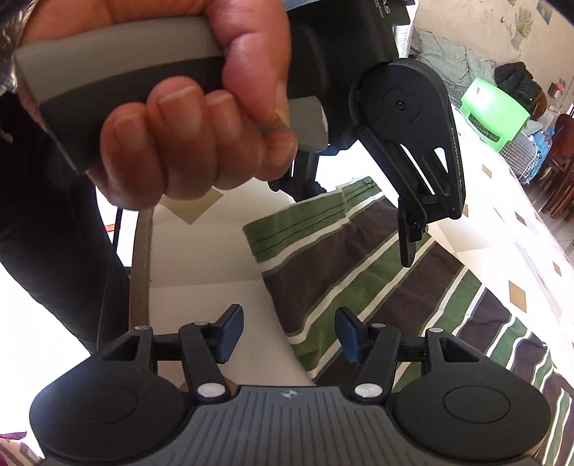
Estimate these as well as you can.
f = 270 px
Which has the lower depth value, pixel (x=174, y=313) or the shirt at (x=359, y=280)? pixel (x=174, y=313)
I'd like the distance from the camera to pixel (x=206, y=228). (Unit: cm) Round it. Roughly 20 cm.
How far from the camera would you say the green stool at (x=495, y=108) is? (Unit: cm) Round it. Somewhere near 67 cm.
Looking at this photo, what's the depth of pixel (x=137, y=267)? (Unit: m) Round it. Approximately 0.16 m.
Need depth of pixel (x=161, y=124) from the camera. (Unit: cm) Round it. About 6 cm from the camera.
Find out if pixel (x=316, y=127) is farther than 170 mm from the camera no
